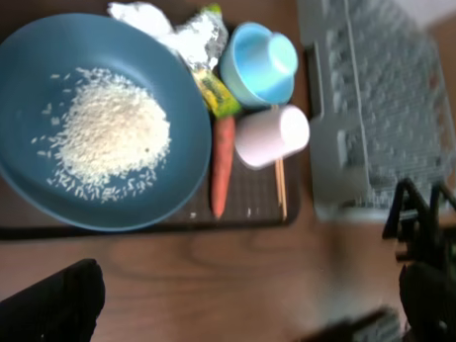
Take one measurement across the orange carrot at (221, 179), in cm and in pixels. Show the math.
Real size ≈ 12.4 cm
Edge pixels: (220, 217), (225, 118)
Size in the image = √((225 − 220)² + (217 − 118)²) = 99 px
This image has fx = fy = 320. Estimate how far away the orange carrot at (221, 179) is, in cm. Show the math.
Depth = focal length × real size ÷ size in the image = 320 × 12.4 ÷ 99 = 40.1 cm
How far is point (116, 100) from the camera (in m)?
0.338
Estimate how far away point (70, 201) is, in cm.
28.7
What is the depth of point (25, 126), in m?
0.278
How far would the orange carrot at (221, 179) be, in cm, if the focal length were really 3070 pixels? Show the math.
Depth = focal length × real size ÷ size in the image = 3070 × 12.4 ÷ 99 = 384.5 cm
